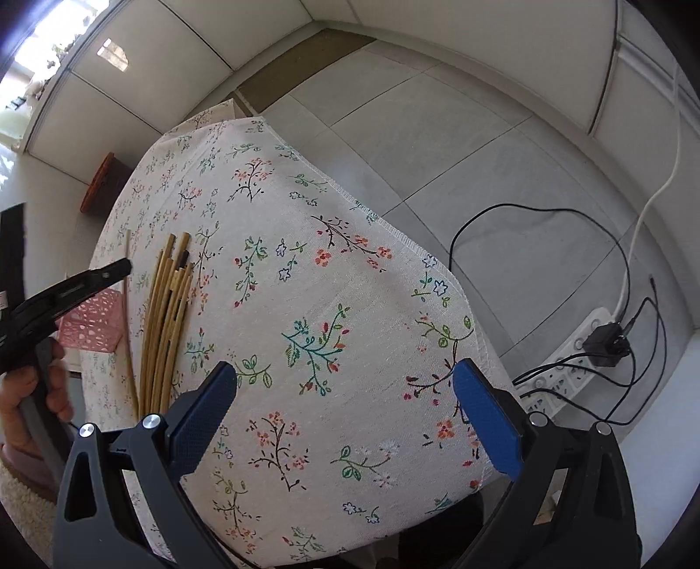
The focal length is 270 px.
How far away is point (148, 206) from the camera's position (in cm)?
31.1

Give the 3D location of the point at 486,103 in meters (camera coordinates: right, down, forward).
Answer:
(0.302, -0.399, 0.416)

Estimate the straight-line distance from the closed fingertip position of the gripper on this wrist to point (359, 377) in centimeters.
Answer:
1.5

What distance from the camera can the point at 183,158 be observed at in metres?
0.30

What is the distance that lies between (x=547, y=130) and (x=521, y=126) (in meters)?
0.06

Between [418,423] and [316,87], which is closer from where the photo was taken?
[418,423]

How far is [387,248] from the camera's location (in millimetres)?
179

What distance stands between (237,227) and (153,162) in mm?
333

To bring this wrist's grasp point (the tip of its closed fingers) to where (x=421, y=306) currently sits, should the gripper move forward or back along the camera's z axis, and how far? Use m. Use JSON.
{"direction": "forward", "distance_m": 0.023}

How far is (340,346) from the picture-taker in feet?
0.48

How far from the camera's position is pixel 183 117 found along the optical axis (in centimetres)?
81.4

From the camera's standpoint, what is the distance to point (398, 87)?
0.51 meters

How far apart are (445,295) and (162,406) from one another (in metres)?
0.27

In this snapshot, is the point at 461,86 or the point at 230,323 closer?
the point at 230,323

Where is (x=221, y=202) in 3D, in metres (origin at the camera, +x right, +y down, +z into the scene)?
(-0.116, -0.081, 0.224)

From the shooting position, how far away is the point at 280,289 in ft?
0.56

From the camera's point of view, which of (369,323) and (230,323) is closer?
(369,323)

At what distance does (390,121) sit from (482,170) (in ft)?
0.76

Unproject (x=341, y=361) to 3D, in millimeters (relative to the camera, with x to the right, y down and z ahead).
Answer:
(-2, 40, 144)

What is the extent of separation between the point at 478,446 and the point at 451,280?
95 mm

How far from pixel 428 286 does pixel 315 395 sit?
0.307ft

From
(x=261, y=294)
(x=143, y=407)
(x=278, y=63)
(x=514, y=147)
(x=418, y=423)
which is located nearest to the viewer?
(x=418, y=423)

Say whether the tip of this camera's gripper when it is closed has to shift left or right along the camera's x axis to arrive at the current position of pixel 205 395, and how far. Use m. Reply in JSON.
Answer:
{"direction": "left", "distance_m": 0.051}

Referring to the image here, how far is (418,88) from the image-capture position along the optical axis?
19.29 inches

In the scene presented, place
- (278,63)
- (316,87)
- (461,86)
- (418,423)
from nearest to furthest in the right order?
1. (418,423)
2. (461,86)
3. (316,87)
4. (278,63)

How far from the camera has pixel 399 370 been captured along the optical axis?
131 millimetres

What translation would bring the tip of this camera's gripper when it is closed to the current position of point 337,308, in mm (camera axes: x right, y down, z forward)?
(-6, -26, 23)
